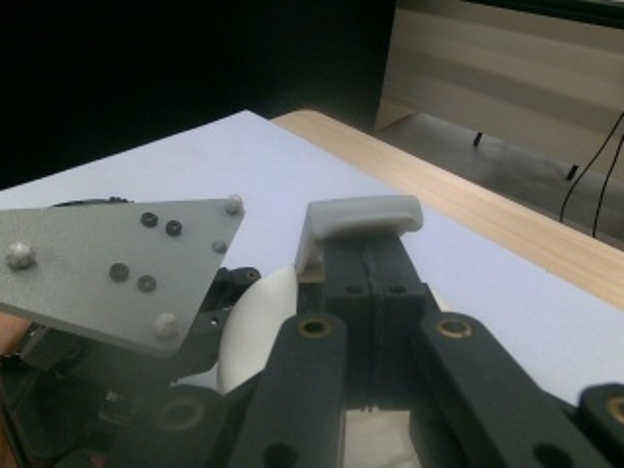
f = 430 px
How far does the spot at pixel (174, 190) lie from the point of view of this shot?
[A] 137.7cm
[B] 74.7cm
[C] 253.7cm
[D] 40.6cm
D
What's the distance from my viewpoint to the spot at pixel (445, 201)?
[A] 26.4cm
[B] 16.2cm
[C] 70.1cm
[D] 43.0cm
D
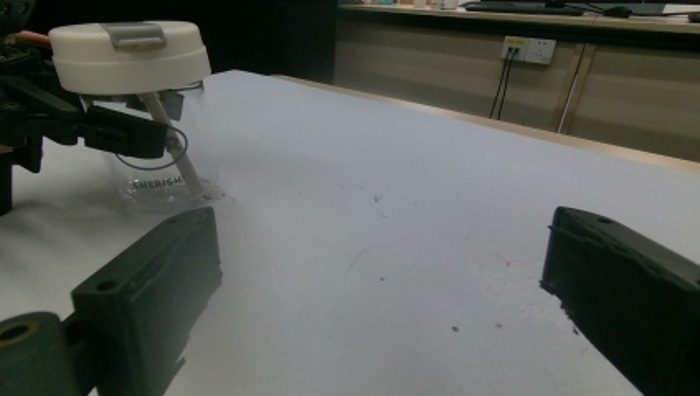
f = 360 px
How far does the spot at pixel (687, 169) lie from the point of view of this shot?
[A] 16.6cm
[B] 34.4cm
B
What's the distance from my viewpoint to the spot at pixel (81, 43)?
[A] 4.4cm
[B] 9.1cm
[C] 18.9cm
C
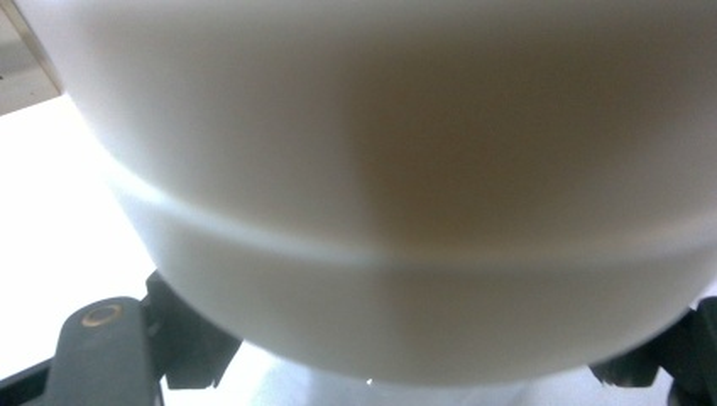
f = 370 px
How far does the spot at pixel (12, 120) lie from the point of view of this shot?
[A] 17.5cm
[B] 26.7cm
B
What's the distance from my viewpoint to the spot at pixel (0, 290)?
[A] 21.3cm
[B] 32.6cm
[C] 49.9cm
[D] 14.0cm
D
